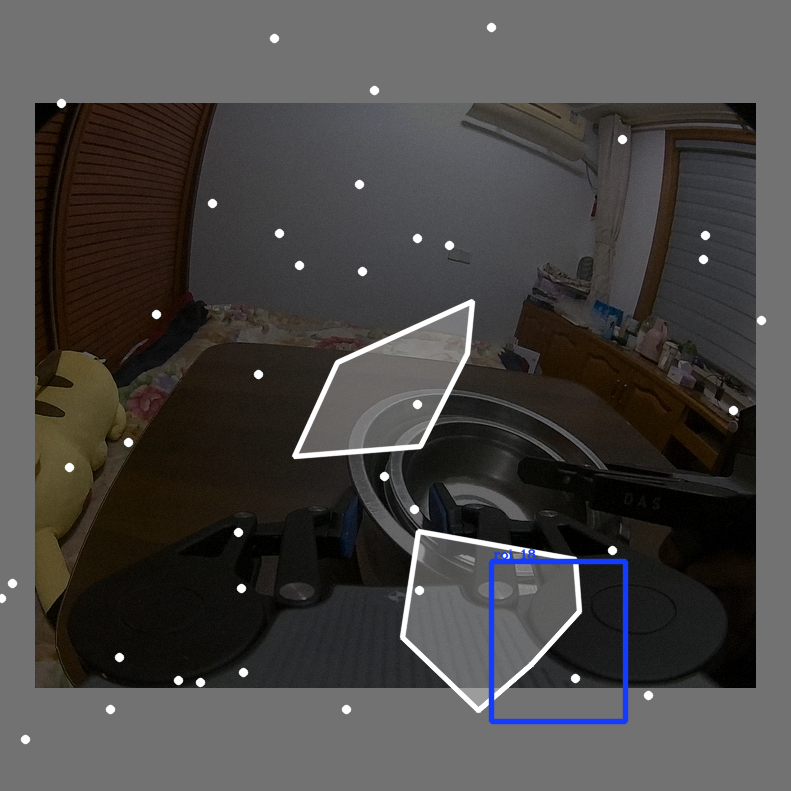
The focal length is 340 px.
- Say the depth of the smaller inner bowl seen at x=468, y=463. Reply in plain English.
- Roughly 0.8 feet.
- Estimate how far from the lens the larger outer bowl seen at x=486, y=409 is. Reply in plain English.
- 0.8 feet.
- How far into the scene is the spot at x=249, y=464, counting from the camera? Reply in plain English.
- That's 0.8 feet.
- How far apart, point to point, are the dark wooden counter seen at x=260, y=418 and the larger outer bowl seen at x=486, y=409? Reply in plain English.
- Straight line: 0.7 feet.
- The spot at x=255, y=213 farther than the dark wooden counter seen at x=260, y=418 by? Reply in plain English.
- Roughly 4.8 feet farther from the camera.
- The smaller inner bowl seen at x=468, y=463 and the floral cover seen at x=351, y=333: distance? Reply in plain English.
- Straight line: 4.3 feet.
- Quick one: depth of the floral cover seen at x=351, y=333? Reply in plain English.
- It's about 4.8 feet away.
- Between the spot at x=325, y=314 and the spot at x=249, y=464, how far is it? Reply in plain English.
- Best guess: 6.8 feet.
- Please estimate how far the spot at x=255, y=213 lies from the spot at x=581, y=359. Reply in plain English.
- About 7.2 feet apart.
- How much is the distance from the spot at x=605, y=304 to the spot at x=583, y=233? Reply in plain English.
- About 2.5 feet, straight-line.
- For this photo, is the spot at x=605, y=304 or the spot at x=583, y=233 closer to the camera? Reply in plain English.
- That would be the spot at x=605, y=304.
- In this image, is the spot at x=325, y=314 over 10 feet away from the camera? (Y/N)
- N
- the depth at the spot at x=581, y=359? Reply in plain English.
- 5.7 feet from the camera.
